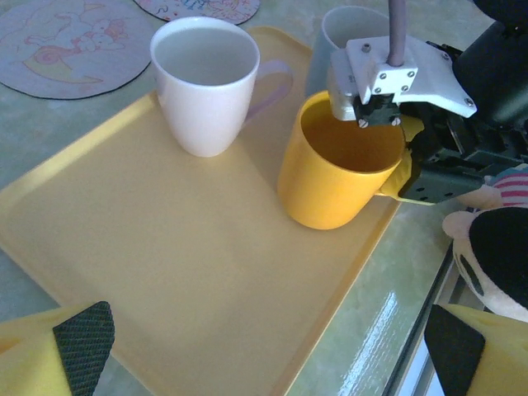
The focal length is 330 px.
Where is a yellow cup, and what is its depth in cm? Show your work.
Pixel: (331, 177)
Opposite edges: (288, 145), (378, 189)
Size in the image = sqrt((378 - 288)**2 + (189 - 145)**2) = 100 px
Physical size ~ 7.4 cm
Distance = focal length * physical size / size in the image = 330 * 7.4 / 100 = 24.4 cm
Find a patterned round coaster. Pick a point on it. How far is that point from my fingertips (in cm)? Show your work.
Where the fingertips would meet: pixel (267, 299), depth ~ 9.5 cm
Patterned round coaster: pixel (235, 11), depth ~ 44.4 cm
Ahead = object depth - fingertip depth = 44.4 - 9.5 = 34.9 cm
Right of the fingertips ~ -4.0 cm
Down from the fingertips ~ -28.6 cm
Total distance = sqrt(ahead**2 + right**2 + down**2) = sqrt(34.9**2 + (-4.0)**2 + (-28.6)**2) = 45.3 cm
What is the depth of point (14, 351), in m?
0.065
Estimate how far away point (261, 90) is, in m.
0.365
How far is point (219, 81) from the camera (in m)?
0.303
